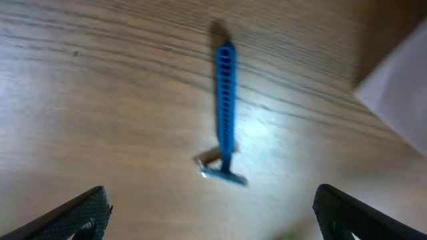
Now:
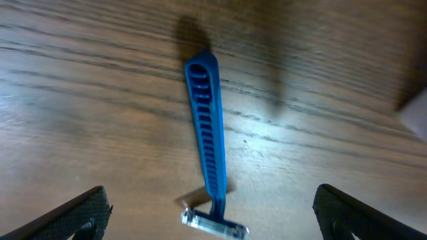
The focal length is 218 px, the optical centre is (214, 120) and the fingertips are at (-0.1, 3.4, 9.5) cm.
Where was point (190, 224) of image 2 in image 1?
[205, 174]
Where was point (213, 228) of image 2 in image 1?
[222, 177]
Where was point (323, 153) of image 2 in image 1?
[304, 121]
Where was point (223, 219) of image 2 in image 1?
[230, 172]
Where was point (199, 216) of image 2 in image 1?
[212, 169]
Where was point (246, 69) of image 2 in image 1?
[253, 55]
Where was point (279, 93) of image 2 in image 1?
[272, 72]
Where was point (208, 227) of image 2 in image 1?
[219, 176]
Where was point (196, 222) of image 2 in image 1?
[210, 173]
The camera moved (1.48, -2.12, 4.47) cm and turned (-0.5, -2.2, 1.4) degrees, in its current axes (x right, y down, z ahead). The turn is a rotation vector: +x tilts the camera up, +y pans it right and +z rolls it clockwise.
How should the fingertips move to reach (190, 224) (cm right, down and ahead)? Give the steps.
Same point in image 1: (205, 174)
Lens distortion: small
Without the rotation = (205, 174) rotated by (0.5, 2.2, -1.4) degrees = (215, 172)
Shift in y = 172 - 224 = -52 px
Pixels from centre = 172 - 120 = 52 px
Depth = (focal length * move down - pixels from centre * move ahead) / shift = (218 * (-2.12) - 52 * 4.47) / (-52) = (-462.16 - 232.44) / (-52) = -694.6 / (-52) = 13.4 cm
Right of the camera = (x - centre x) * depth / focal length = (190 - 214) * 13.4 / 218 = -1.5 cm
Down from the camera = (y - centre y) * depth / focal length = (224 - 120) * 13.4 / 218 = 6.4 cm
From the fingertips = (right, down, depth) - fingertips = (-1.5, 6.4, 13.4) - (-0.1, 3.4, 9.5) = (-1.4, 3.0, 3.9) cm
Would the fingertips close on that exact spot? no
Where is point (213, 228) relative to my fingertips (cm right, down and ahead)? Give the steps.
Same point in image 1: (222, 177)
Lens distortion: small
Without the rotation = (222, 177) rotated by (0.5, 2.2, -1.4) degrees = (232, 175)
Shift in y = 175 - 228 = -53 px
Pixels from centre = 175 - 120 = 55 px
Depth = (focal length * move down - pixels from centre * move ahead) / shift = (218 * (-2.12) - 55 * 4.47) / (-53) = (-462.16 - 245.85) / (-53) = -708.01 / (-53) = 13.4 cm
Right of the camera = (x - centre x) * depth / focal length = (213 - 214) * 13.4 / 218 = -0.1 cm
Down from the camera = (y - centre y) * depth / focal length = (228 - 120) * 13.4 / 218 = 6.6 cm
From the fingertips = (right, down, depth) - fingertips = (-0.1, 6.6, 13.4) - (-0.1, 3.4, 9.5) = (0.0, 3.2, 3.9) cm
Would the fingertips close on that exact spot? no
